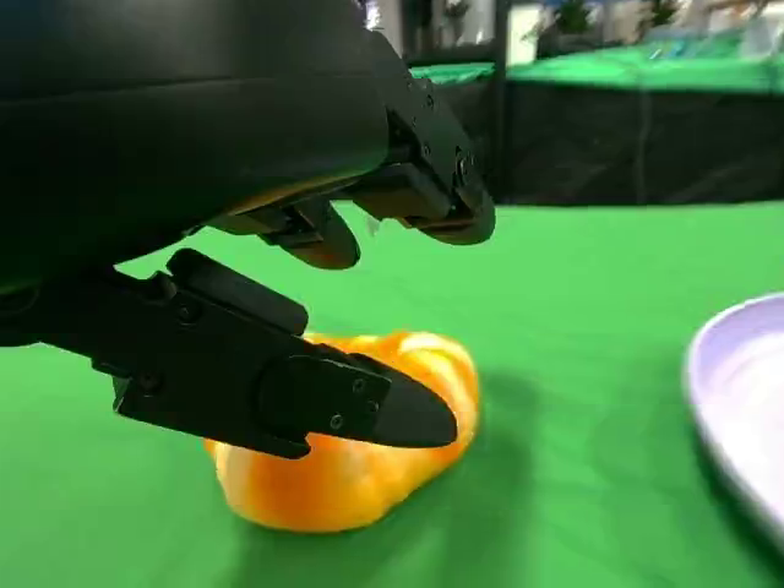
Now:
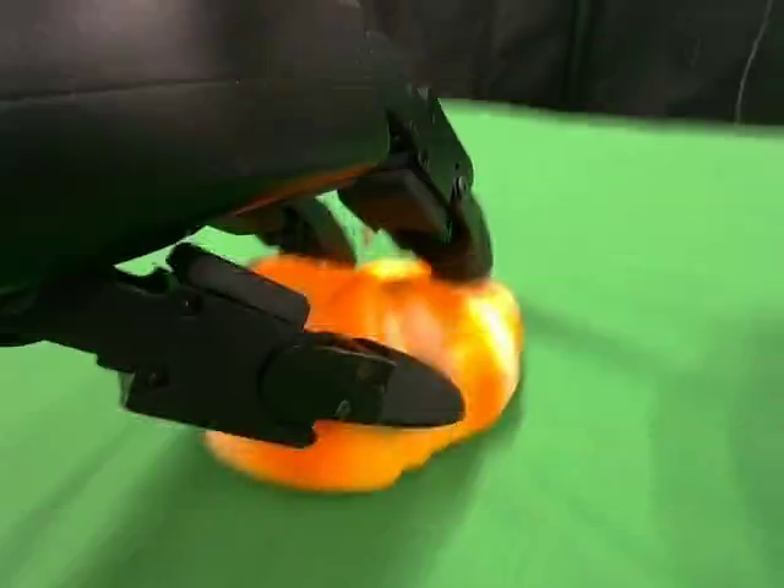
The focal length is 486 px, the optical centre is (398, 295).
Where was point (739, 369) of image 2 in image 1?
[640, 401]
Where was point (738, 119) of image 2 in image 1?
[638, 199]
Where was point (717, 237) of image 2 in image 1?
[619, 302]
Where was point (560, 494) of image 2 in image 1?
[519, 507]
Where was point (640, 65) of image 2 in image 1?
[552, 159]
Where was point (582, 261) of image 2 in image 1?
[518, 331]
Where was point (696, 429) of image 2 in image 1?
[613, 448]
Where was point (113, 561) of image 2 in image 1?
out of view
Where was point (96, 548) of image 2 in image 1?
out of view
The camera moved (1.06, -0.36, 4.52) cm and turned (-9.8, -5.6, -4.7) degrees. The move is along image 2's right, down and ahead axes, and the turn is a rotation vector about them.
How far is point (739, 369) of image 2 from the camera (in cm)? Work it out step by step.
In image 1: (640, 401)
Lens distortion: small
With the camera's turn undone = (640, 401) rotated by (9.8, 5.6, 4.7) degrees = (688, 341)
Shift in x = 688 − 739 = -51 px
Pixels from centre = 688 − 398 = 290 px
Depth = (focal length × move right − pixels from centre × move ahead) ÷ shift = (486 × 1.06 − 290 × 4.52) ÷ (-51) = (515.16 − 1310.8) ÷ (-51) = -795.64 ÷ (-51) = 15.6 cm
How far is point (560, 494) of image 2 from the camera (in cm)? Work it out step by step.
In image 1: (519, 507)
Lens distortion: small
With the camera's turn undone = (519, 507) rotated by (9.8, 5.6, 4.7) degrees = (548, 429)
Shift in y = 429 − 494 = -65 px
Pixels from centre = 429 − 295 = 134 px
Depth = (focal length × move down − pixels from centre × move ahead) ÷ shift = (486 × (-0.36) − 134 × 4.52) ÷ (-65) = (-174.96 − 605.68) ÷ (-65) = -780.64 ÷ (-65) = 12.0 cm
